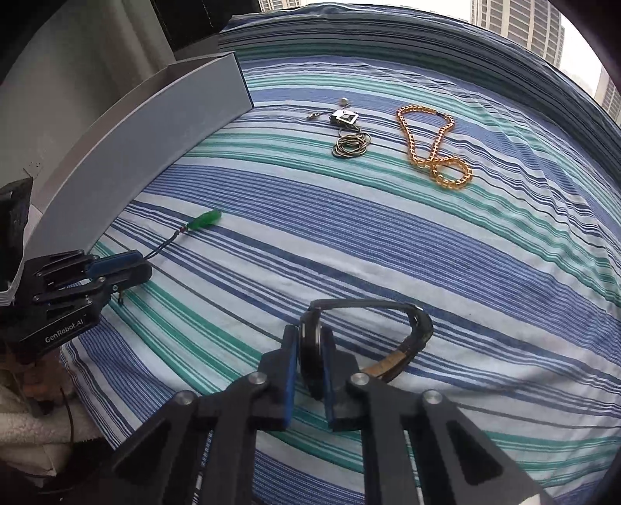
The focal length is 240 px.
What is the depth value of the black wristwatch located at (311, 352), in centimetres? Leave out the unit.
11.0
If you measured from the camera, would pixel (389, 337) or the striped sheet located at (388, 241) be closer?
pixel (389, 337)
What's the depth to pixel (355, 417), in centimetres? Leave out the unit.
6.5
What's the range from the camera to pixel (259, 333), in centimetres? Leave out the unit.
15.4
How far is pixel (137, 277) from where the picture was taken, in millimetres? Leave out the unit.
163
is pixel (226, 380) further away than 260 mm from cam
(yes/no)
no
